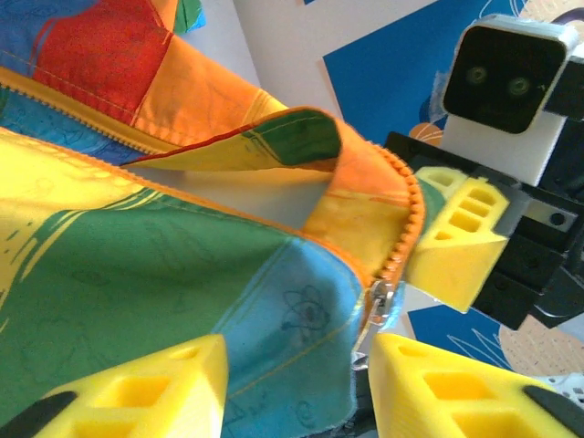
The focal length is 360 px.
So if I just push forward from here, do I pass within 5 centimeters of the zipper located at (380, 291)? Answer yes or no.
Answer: Yes.
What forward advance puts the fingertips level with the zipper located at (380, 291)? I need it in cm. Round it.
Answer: 2
